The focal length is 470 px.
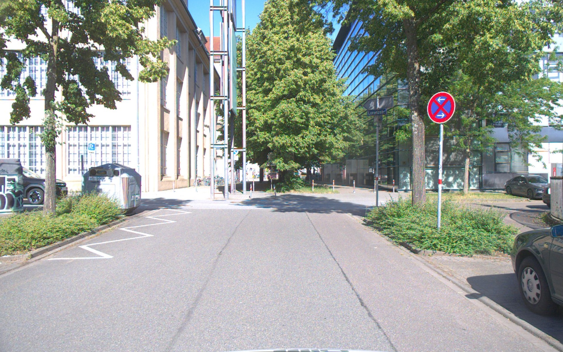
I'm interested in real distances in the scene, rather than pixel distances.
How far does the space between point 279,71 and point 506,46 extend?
23.7 metres

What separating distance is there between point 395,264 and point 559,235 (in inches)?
141

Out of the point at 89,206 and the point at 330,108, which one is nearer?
the point at 89,206

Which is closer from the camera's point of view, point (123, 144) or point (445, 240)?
point (445, 240)

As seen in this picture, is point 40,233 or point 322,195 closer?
point 40,233

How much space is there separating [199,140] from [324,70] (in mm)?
31233

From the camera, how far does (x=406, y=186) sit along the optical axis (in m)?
35.4

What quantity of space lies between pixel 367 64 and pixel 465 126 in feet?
58.0

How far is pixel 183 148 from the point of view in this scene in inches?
1855

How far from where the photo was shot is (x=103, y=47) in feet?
37.1

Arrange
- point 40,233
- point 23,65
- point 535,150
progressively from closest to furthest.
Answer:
point 40,233, point 23,65, point 535,150

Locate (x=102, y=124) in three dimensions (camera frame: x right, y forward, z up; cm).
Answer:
(-1349, 3481, 342)

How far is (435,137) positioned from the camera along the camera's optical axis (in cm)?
3508

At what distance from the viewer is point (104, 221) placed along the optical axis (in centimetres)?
1278

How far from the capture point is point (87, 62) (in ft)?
42.0

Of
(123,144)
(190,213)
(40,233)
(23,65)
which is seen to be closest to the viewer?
(40,233)

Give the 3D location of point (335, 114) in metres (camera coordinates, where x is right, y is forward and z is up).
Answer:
(3.63, 34.55, 4.06)

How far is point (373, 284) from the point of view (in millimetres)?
6616

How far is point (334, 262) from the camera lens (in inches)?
323

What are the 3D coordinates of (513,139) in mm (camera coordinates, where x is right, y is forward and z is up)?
(15097, 31421, 2156)

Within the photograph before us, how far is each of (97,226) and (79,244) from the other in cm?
144

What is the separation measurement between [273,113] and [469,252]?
2490 centimetres

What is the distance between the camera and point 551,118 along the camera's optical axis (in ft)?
99.7
